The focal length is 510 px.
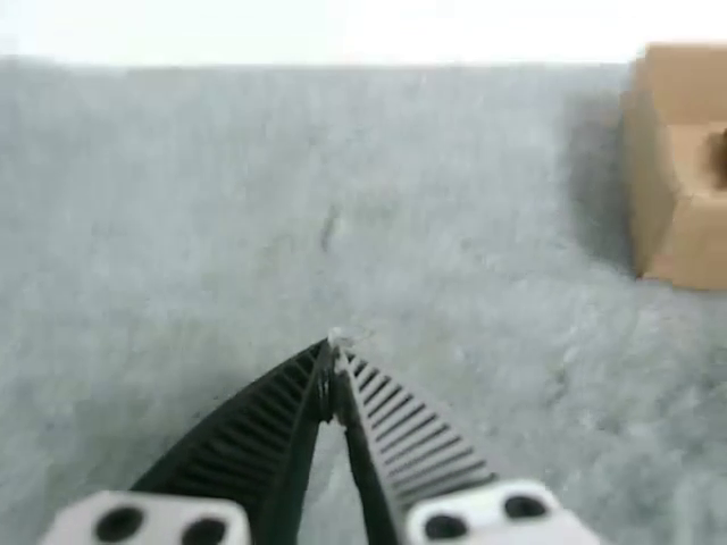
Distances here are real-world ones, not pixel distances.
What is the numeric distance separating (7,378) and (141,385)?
66 mm

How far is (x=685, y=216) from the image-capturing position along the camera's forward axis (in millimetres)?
215

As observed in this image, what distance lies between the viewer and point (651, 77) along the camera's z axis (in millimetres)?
316

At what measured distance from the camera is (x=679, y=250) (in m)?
0.229

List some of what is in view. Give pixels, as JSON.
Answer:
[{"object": "cardboard box", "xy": [678, 170]}]

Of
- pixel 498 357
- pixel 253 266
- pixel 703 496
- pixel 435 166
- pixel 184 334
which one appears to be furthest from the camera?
pixel 435 166

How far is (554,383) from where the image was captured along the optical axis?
8.38 inches

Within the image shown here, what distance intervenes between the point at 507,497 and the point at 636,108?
11.31 inches

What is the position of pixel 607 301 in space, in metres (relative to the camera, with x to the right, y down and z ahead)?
(0.113, 0.014, 0.239)

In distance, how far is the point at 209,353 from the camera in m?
0.238

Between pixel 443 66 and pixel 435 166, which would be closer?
pixel 435 166

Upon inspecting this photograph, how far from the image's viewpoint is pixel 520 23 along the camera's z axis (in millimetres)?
390

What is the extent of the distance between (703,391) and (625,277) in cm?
6.3

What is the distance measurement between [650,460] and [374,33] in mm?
357

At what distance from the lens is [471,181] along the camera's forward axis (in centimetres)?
30.7

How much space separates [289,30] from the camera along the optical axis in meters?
0.419

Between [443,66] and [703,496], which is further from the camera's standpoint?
[443,66]

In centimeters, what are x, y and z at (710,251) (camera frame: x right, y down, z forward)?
(15.1, -0.9, 22.5)
